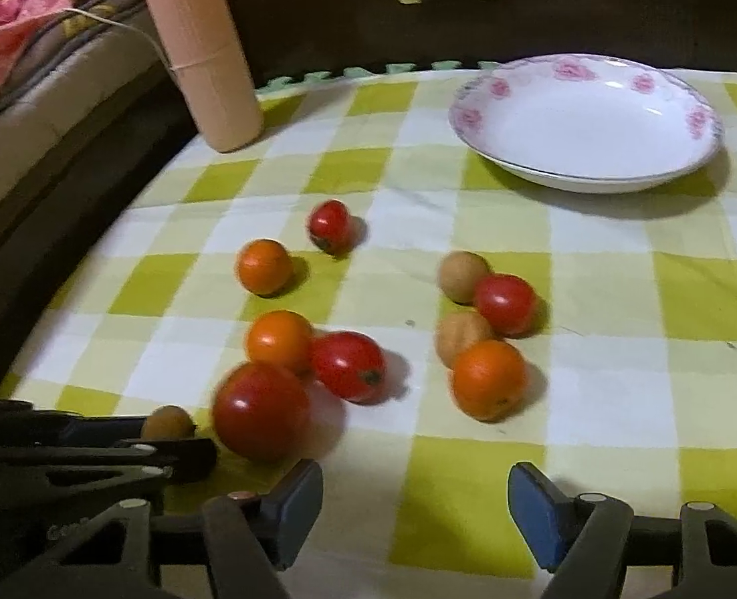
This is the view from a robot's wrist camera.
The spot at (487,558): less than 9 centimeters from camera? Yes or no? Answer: No.
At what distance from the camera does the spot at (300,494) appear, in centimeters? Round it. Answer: 11 centimeters.
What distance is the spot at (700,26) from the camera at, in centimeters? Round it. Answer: 33 centimeters.
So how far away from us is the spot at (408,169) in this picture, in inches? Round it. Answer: 13 inches.
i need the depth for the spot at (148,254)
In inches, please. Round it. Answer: 14 inches.
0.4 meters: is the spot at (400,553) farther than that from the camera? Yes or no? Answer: No.
